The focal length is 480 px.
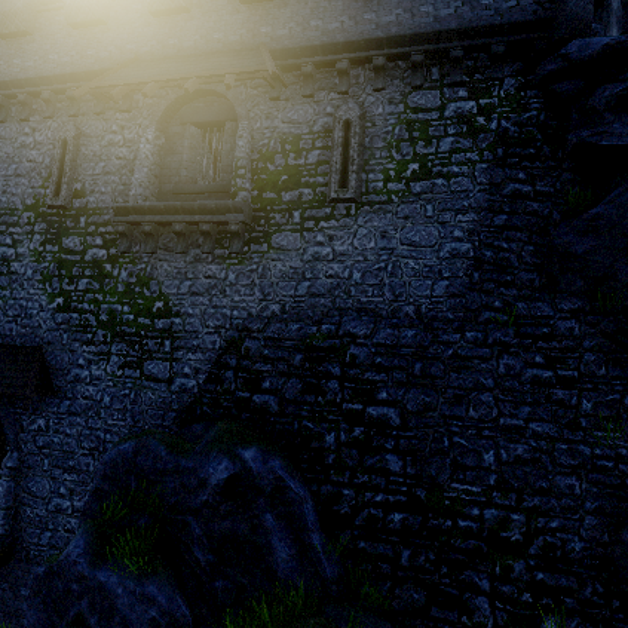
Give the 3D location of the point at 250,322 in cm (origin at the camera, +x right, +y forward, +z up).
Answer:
(-160, 1270, -20)

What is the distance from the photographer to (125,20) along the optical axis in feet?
48.3

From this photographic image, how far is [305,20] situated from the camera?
491 inches

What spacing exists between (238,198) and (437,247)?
5566 mm

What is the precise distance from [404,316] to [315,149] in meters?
5.12

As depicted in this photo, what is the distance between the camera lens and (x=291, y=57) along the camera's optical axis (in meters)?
12.6

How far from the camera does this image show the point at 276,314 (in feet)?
41.1

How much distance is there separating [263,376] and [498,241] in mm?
6525

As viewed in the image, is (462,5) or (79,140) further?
(79,140)

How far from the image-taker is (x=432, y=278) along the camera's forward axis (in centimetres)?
1112

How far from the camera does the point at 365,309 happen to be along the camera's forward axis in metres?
11.7

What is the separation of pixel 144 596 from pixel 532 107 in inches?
495

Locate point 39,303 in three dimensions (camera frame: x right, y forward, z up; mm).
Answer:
(-8203, 15412, 384)

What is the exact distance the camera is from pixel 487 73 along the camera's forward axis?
11.0 metres

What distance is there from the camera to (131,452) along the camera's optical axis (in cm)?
1087

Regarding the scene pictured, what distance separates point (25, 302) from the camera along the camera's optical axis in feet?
51.2

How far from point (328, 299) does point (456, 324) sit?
10.6 feet

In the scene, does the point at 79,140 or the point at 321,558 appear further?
the point at 79,140

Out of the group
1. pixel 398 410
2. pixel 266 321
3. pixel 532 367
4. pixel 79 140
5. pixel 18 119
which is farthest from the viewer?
pixel 18 119

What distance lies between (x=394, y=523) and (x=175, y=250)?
29.1ft

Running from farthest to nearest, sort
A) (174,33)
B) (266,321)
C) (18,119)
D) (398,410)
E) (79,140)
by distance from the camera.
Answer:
(18,119) → (79,140) → (174,33) → (266,321) → (398,410)

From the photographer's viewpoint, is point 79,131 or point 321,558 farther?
point 79,131

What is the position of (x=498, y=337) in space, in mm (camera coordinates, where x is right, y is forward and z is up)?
(4079, 10158, -518)
